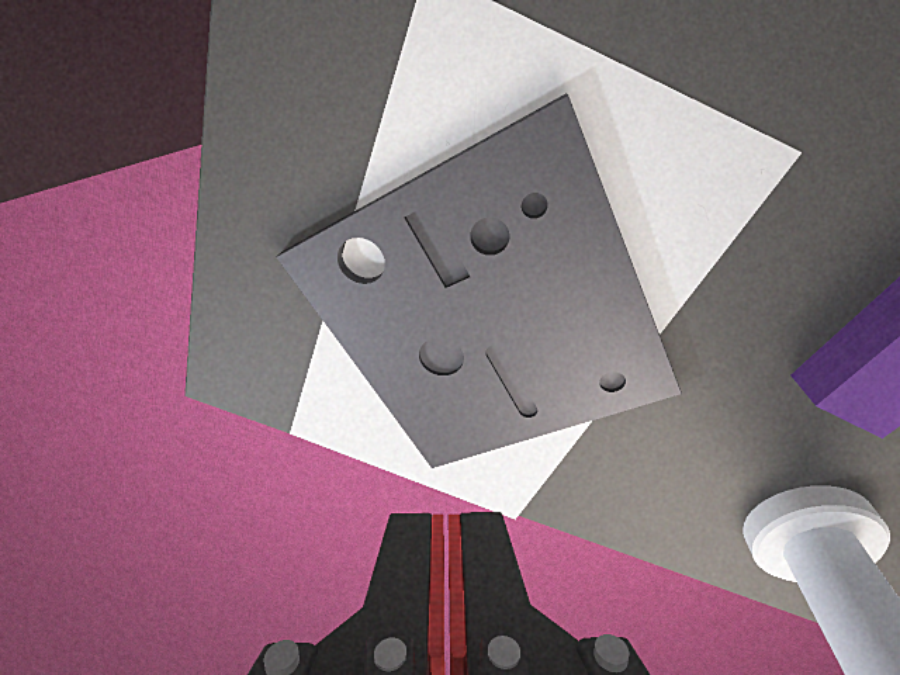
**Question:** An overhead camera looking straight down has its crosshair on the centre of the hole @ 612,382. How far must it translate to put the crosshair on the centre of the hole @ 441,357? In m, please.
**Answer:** 0.115

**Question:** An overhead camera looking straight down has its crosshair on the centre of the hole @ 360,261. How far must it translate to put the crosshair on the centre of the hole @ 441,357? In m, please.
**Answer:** 0.083

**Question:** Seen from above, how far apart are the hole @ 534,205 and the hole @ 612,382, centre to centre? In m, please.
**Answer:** 0.130

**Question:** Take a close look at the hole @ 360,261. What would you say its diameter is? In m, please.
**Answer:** 0.030

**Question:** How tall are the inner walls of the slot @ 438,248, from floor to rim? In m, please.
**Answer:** 0.004

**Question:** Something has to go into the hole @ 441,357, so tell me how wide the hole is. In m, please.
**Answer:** 0.031

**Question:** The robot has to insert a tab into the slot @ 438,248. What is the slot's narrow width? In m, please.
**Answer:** 0.018

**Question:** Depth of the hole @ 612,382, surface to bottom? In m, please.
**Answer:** 0.004

